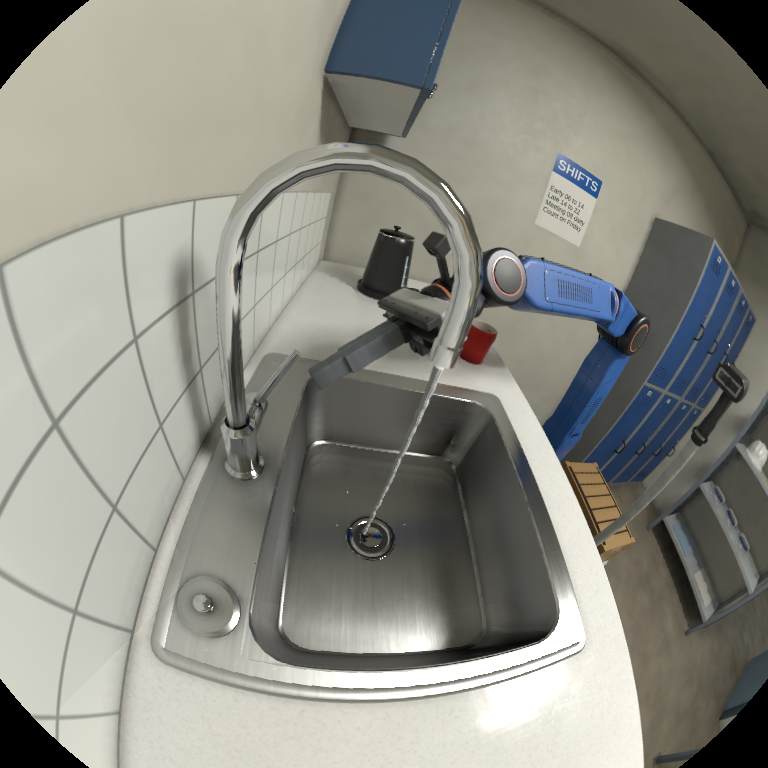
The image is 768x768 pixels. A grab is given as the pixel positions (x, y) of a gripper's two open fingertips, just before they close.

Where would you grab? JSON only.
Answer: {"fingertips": [[180, 630], [238, 584]]}

